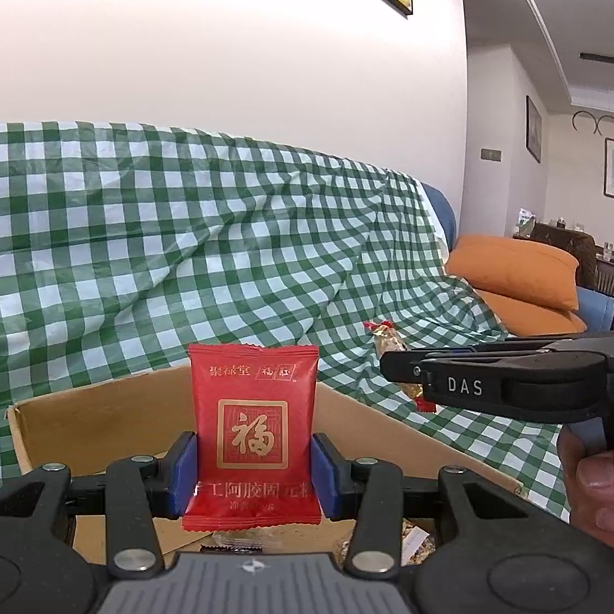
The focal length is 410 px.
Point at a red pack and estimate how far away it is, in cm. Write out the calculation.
Location: (253, 394)
Edges: (251, 345), (251, 527)
Apparent size = 527 - 345 = 182 px
Real size ~ 7.1 cm
Distance from the camera = focal length * real size / apparent size = 410 * 7.1 / 182 = 16.0 cm
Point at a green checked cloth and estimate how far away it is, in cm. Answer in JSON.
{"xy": [11, 261], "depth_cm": 50.4}
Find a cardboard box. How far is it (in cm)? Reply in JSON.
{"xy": [83, 429], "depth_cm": 37.1}
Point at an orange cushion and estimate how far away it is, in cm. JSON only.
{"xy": [528, 271], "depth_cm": 108.9}
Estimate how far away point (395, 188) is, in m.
1.151
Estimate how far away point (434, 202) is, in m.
1.326
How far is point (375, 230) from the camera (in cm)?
103.8
